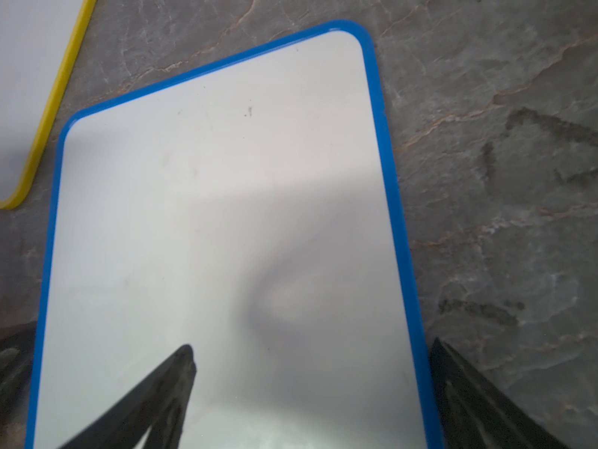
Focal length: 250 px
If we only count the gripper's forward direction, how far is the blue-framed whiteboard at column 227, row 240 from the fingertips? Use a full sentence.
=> Moving straight along its axis, the tool tip reaches the level of the blue-framed whiteboard after 48 millimeters.
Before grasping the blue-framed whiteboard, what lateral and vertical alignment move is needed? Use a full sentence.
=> Relative to where the gripper currently aims, the blue-framed whiteboard lies 43 millimeters to the left and 22 millimeters up.
